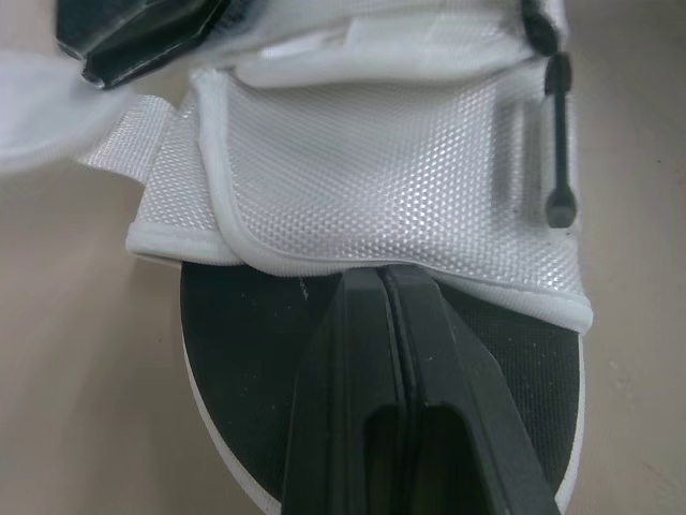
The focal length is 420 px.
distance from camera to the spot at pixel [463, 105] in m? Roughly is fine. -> Close to 0.10m.
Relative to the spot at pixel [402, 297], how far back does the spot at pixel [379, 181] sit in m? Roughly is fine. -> The gap is 0.02m.
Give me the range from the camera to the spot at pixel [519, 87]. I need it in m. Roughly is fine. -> Roughly 0.10m.
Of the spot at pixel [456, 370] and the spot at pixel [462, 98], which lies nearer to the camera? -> Looks like the spot at pixel [456, 370].
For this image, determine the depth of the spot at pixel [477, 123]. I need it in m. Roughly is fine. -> It's roughly 0.10m from the lens.
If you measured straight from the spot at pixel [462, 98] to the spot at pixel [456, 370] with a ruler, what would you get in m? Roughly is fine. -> Approximately 0.07m.
